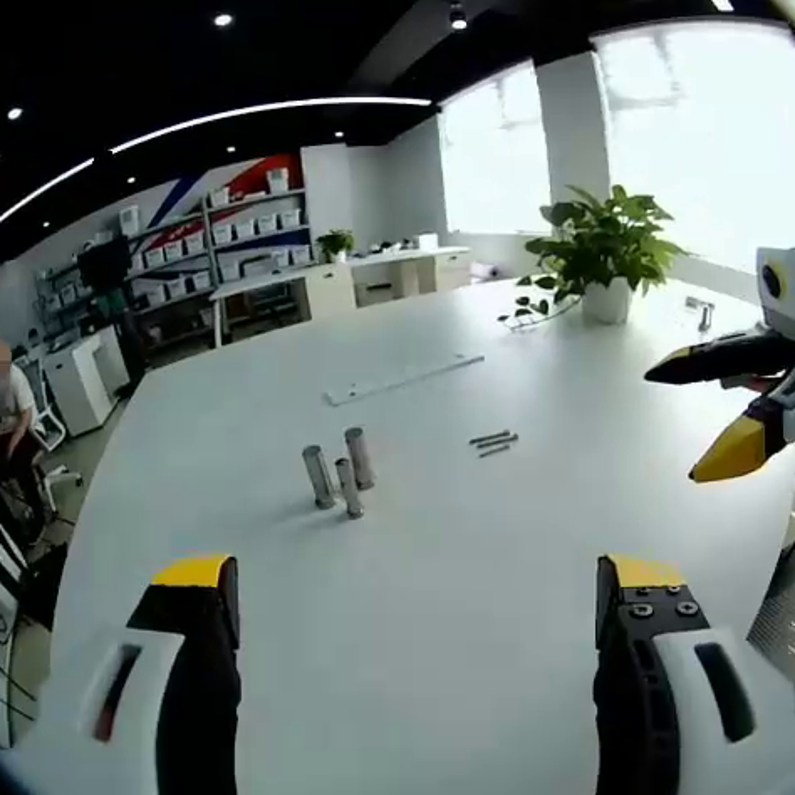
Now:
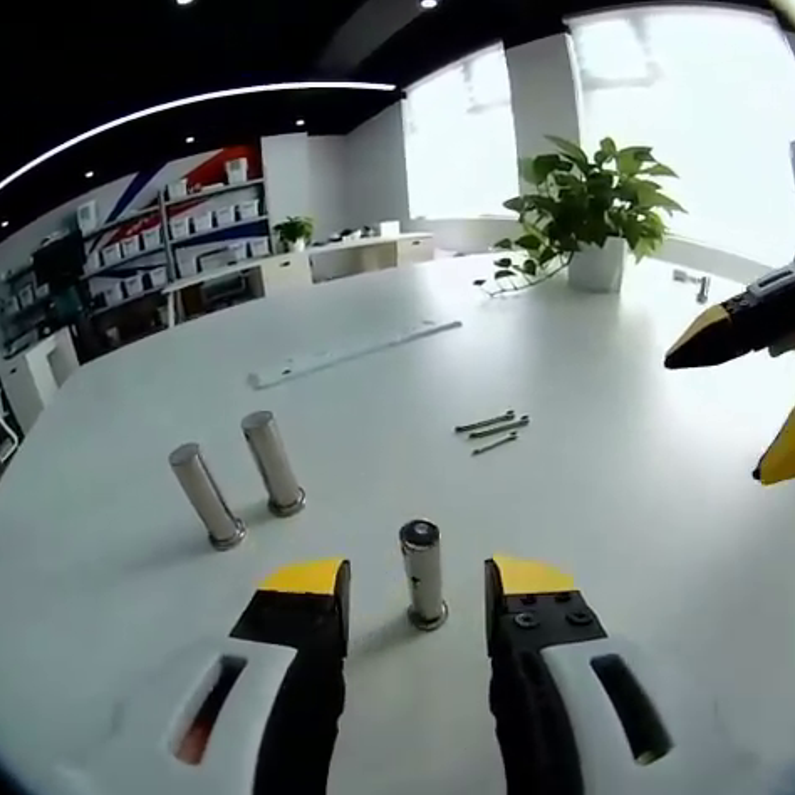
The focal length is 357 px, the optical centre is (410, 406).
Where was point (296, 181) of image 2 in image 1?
[336, 192]
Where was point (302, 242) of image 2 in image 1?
[344, 254]
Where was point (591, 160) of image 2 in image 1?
[602, 205]
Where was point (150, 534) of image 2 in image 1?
[268, 502]
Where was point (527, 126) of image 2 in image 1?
[558, 144]
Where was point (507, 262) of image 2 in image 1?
[526, 300]
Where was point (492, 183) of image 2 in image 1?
[525, 199]
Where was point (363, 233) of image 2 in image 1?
[402, 246]
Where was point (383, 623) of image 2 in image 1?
[420, 543]
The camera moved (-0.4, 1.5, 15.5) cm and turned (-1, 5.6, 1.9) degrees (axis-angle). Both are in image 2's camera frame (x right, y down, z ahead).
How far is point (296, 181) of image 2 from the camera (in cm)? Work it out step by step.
Match in image 1: (336, 192)
Lens distortion: too large to triangulate
Depth ≈ 437.6 cm
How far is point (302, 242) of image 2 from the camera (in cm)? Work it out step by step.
Match in image 1: (344, 254)
Lens distortion: too large to triangulate
Depth ≈ 299.0 cm
